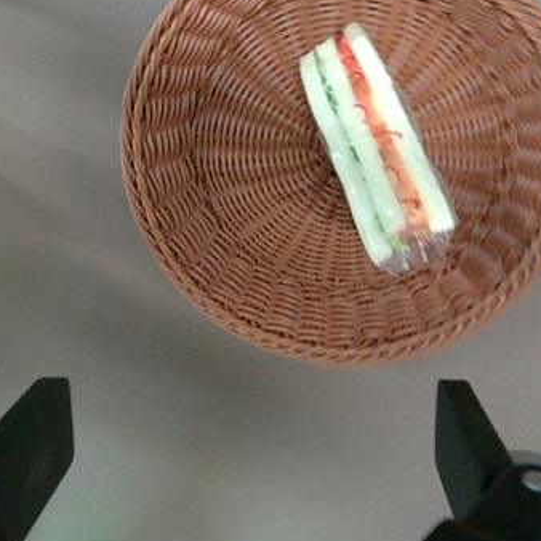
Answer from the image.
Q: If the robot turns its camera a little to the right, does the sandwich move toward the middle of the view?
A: Yes.
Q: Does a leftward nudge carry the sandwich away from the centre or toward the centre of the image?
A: Toward the centre.
